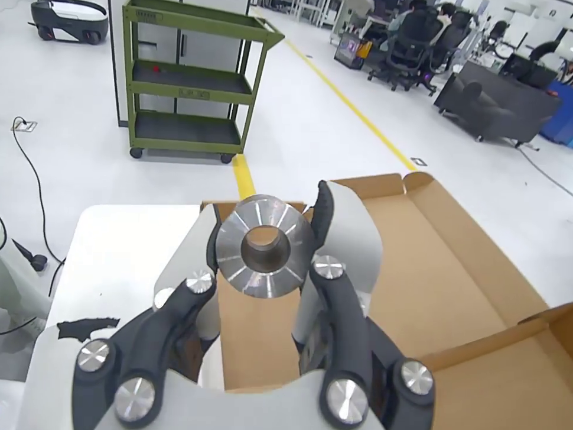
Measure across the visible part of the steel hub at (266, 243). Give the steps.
True size ≈ 3.9 cm
Endpoints: (246, 294), (283, 201)
Size in pixels = √((283 − 246)² + (294 − 201)²) = 100 px
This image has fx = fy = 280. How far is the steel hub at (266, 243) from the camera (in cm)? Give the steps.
Distance = focal length × true size ÷ size in pixels = 280 × 3.9 ÷ 100 = 10.9 cm
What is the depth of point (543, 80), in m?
2.558
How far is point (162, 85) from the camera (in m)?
1.375
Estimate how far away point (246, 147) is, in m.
1.907
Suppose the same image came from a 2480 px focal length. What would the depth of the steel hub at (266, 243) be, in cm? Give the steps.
Distance = focal length × true size ÷ size in pixels = 2480 × 3.9 ÷ 100 = 96.7 cm
